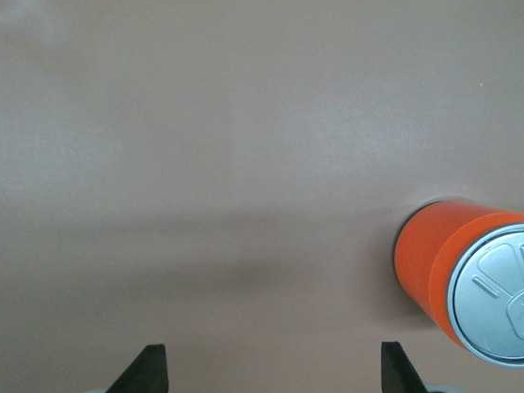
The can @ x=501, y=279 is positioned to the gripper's right.
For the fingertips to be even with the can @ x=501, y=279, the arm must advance twenty-three centimetres.
